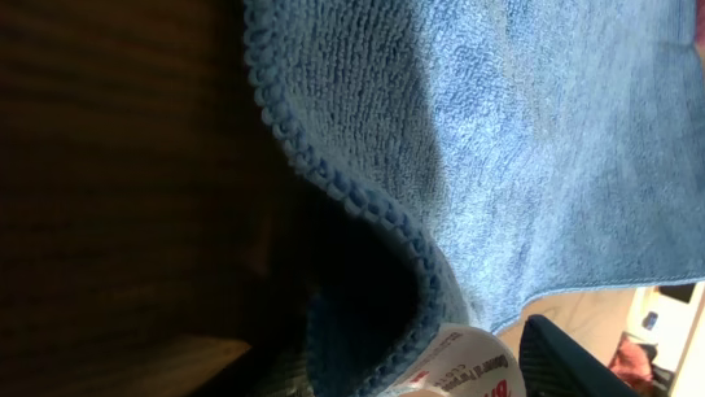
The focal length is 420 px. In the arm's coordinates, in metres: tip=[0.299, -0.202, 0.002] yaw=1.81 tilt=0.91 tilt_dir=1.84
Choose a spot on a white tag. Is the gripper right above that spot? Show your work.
White tag: at (465, 367)
Where the gripper would land: (407, 336)
Error right in the picture ≈ 0.002 m
Error up in the picture ≈ -0.003 m
Picture right, in the arm's axes = (cos(yaw), sin(yaw)) = (cos(1.81), sin(1.81)) = (-0.237, 0.972)
Picture up, in the arm's axes = (-sin(yaw), cos(yaw)) = (-0.972, -0.237)
Move = error right × picture right + error up × picture up = 0.002 × (-0.237, 0.972) + (-0.003) × (-0.972, -0.237) = (0.002, 0.003) m
Goal = tip + move = (0.299, -0.202) + (0.002, 0.003) = (0.301, -0.199) m
Distance to move = √(0.002² + 0.003²) = 0.004 m
Lined up (within 0.02 m)? 0.004 < 0.02, so yes
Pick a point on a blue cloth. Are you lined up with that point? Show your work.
Blue cloth: at (477, 81)
Where the gripper would land: (407, 336)
Error right in the picture ≈ 0.050 m
Error up in the picture ≈ 0.048 m
Picture right, in the arm's axes = (cos(yaw), sin(yaw)) = (cos(1.81), sin(1.81)) = (-0.237, 0.972)
Picture up, in the arm's axes = (-sin(yaw), cos(yaw)) = (-0.972, -0.237)
Move = error right × picture right + error up × picture up = 0.050 × (-0.237, 0.972) + 0.048 × (-0.972, -0.237) = (-0.059, 0.037) m
Goal = tip + move = (0.299, -0.202) + (-0.059, 0.037) = (0.240, -0.165) m
Distance to move = √((-0.059)² + 0.037²) = 0.070 m
Lined up (within 0.02 m)? 0.070 ≥ 0.02, so no
